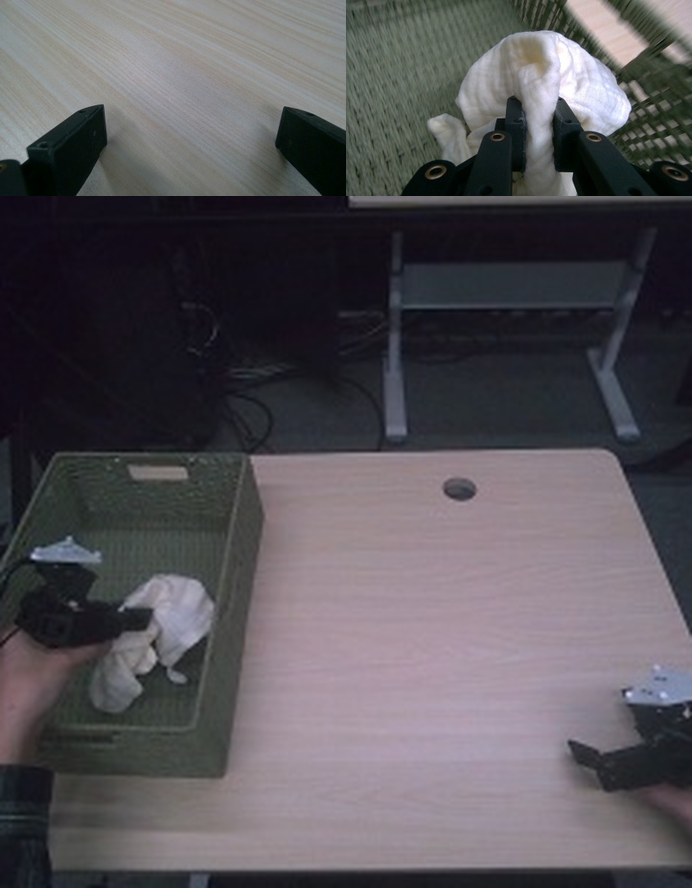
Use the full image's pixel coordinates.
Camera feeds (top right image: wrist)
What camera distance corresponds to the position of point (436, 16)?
0.755 ft

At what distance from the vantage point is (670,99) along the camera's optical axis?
0.404 feet

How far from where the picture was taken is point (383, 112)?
17.5 centimetres

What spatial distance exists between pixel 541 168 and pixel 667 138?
120 mm

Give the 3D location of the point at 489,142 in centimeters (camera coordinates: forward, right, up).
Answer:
(6.8, -1.1, -1.7)

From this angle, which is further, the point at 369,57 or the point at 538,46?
the point at 369,57

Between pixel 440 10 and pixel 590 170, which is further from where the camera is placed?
pixel 440 10

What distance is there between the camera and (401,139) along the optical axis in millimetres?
167

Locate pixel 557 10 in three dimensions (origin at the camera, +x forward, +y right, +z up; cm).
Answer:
(18.5, 4.0, 9.1)

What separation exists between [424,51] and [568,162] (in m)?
0.20

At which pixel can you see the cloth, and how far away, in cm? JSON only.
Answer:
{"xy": [558, 69], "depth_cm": 8.9}

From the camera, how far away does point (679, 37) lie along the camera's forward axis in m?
0.10

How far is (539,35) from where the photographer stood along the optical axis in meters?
0.09

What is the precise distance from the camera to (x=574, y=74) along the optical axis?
11.8 centimetres

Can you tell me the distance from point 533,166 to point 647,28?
11.4cm

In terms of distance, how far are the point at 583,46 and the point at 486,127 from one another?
0.410 feet

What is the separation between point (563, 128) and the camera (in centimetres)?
7.6

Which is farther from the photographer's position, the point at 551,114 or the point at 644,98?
the point at 644,98
